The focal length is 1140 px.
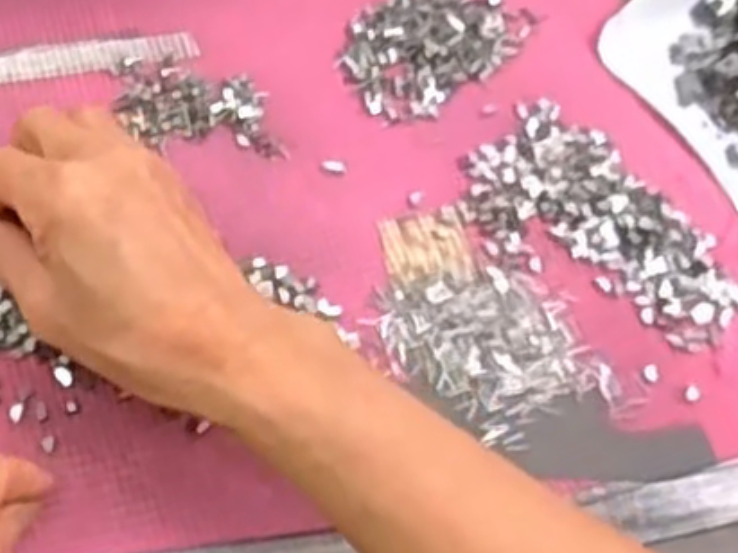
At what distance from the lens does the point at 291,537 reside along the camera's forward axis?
1.331 feet

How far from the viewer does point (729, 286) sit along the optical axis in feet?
1.680

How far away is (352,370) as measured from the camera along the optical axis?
0.362 meters

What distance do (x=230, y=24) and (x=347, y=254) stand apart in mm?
121

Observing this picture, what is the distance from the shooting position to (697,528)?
0.461m

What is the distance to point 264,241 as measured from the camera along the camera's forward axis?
18.12 inches

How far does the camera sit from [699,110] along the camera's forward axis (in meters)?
0.557

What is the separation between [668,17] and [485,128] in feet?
0.367

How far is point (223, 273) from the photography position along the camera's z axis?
367mm

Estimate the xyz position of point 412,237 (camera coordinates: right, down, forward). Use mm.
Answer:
(14, -16, 482)

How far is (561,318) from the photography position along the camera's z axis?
0.483m

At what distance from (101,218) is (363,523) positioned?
0.119m

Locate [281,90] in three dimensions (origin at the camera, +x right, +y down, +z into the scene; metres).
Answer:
(-0.039, -0.081, 0.498)

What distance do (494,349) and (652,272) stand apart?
0.078 meters

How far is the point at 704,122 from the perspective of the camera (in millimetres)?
556

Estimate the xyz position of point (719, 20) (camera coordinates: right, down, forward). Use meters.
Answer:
(0.152, -0.119, 0.582)

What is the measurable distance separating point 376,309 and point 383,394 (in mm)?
105
